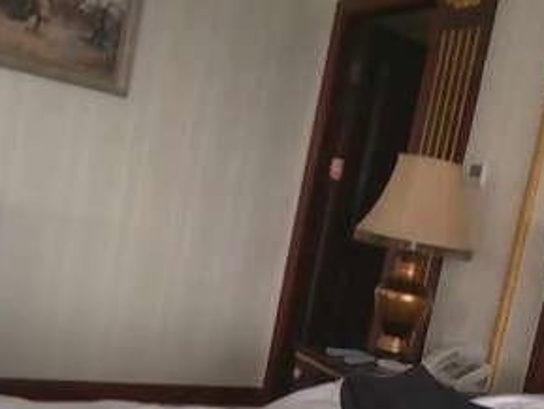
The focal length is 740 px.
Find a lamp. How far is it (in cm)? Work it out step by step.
Position in the image: (416, 217)
Opposite edges: (376, 302), (458, 165)
Size in the image = √((458 - 376)² + (302 - 165)²) = 160 px
Physical size ≈ 56.4 cm
Distance from the camera = focal length · physical size / size in the image = 740 · 56.4 / 160 = 260.9 cm
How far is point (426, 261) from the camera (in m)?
2.703
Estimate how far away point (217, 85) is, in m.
3.492
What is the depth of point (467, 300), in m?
2.744
